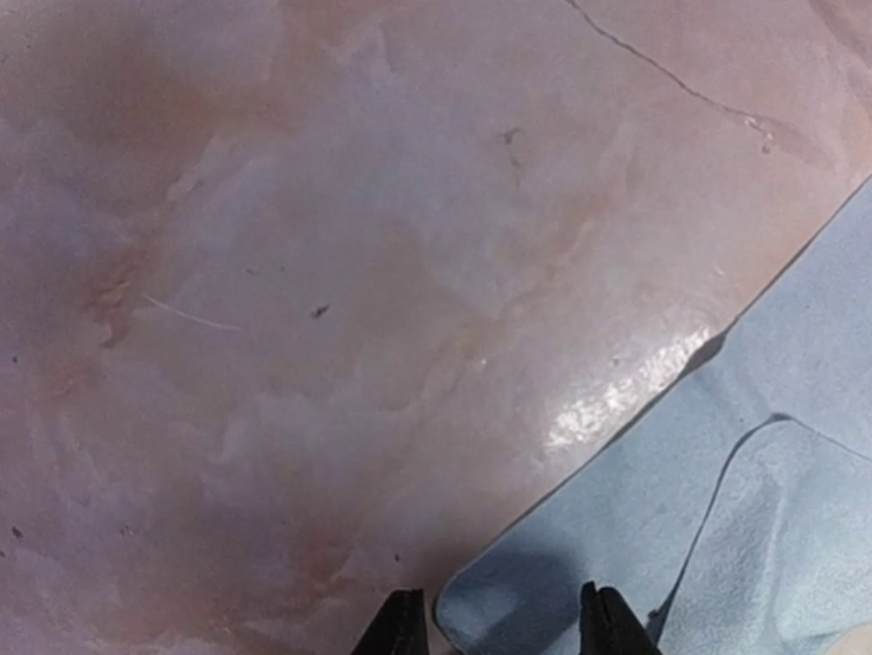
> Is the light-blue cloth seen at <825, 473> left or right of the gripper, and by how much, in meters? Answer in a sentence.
The off-center distance of the light-blue cloth seen at <825, 473> from the gripper centerline is 0.067 m to the right.
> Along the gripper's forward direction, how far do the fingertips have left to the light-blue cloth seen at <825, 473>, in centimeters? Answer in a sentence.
Measured along the approach axis, the fingertips are short of the light-blue cloth seen at <825, 473> by 1.9 cm.
